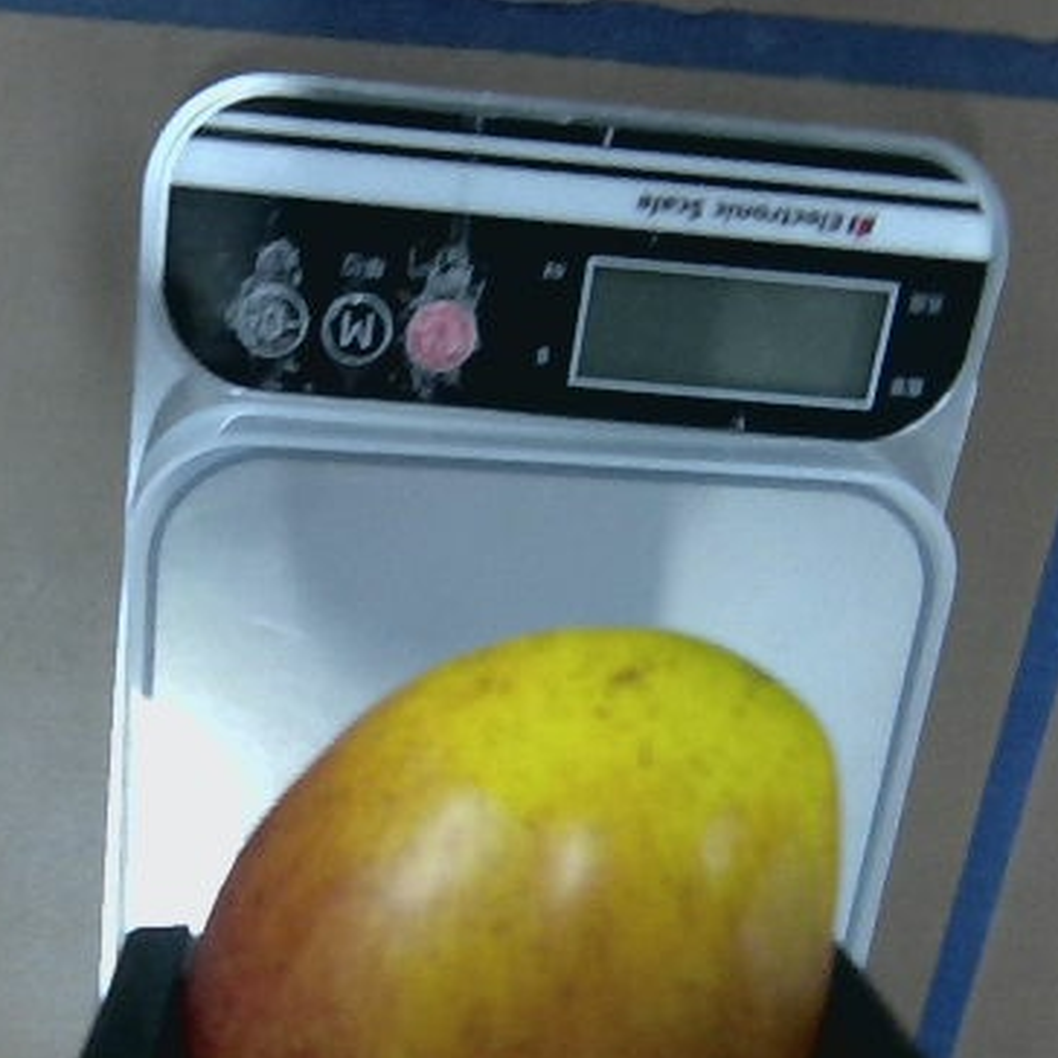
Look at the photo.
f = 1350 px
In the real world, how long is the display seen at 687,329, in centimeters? 5.3 cm
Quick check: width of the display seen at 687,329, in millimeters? 21 mm
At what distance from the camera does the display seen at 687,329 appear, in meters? 0.229 m
